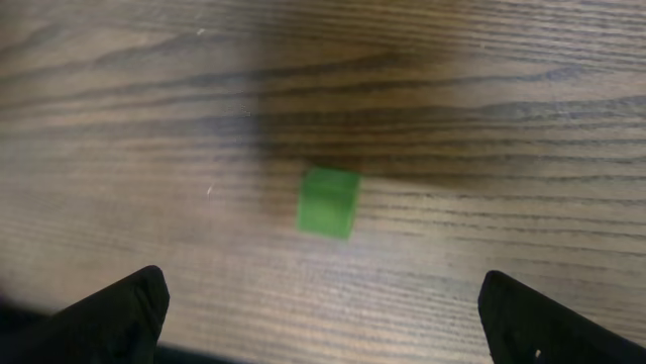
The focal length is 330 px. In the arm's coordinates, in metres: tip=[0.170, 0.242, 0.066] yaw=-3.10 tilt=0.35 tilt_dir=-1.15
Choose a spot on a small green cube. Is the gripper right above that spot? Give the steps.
Small green cube: at (330, 202)
Spot straight below the gripper: (349, 215)
Gap right in the picture ≈ -0.009 m
Gap up in the picture ≈ 0.005 m
Picture right, in the arm's axes = (cos(yaw), sin(yaw)) = (cos(-3.10), sin(-3.10)) = (-0.999, -0.042)
Picture up, in the arm's axes = (-sin(yaw), cos(yaw)) = (0.042, -0.999)
Move = gap right · picture right + gap up · picture up = -0.009 · (-0.999, -0.042) + 0.005 · (0.042, -0.999) = (0.009, -0.005) m
Target = tip + move = (0.170, 0.242) + (0.009, -0.005) = (0.179, 0.237) m
Length of the move = √(0.009² + (-0.005)²) = 0.010 m
Lined up (within 0.02 m)? 0.010 < 0.02, so yes
